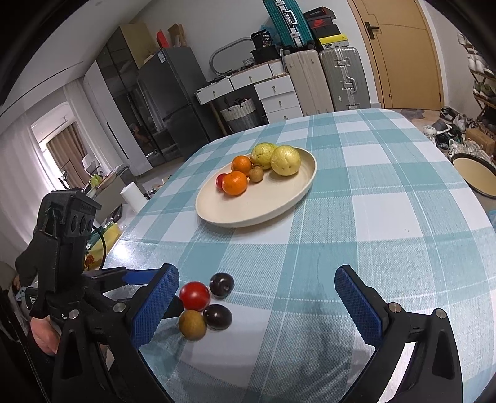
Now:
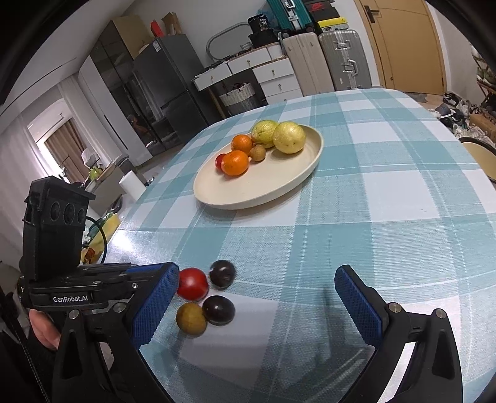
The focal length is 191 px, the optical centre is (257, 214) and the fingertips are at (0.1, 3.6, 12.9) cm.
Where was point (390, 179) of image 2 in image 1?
[378, 201]
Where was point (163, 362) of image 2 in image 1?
[163, 363]
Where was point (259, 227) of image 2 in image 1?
[255, 244]
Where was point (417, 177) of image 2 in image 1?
[404, 199]
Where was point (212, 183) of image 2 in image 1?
[213, 201]
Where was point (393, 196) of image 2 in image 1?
[380, 217]
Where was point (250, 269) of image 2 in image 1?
[246, 282]
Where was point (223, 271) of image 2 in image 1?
[222, 282]
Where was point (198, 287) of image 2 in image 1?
[200, 298]
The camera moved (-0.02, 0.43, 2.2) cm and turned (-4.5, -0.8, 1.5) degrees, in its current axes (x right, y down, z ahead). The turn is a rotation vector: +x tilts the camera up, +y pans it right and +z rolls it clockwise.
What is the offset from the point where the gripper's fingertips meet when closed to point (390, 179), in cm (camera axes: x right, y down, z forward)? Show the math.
In image 1: (378, 201)
Lens distortion: too large to triangulate
Estimated depth ≈ 18.0 cm
Right of the camera ≈ 15.5 cm
Down from the camera ≈ -4.1 cm
From the fingertips = (right, down, depth) - fingertips = (15.5, -4.1, 18.0) - (0.1, 3.6, 12.9) = (15.4, -7.7, 5.1) cm
Would the fingertips close on that exact spot? no
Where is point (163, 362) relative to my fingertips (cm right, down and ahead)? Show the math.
In image 1: (163, 363)
Lens distortion: too large to triangulate
Estimated depth ≈ 13.3 cm
Right of the camera ≈ -9.5 cm
Down from the camera ≈ 15.1 cm
From the fingertips = (right, down, depth) - fingertips = (-9.5, 15.1, 13.3) - (0.1, 3.6, 12.9) = (-9.6, 11.5, 0.4) cm
Would the fingertips close on that exact spot? no
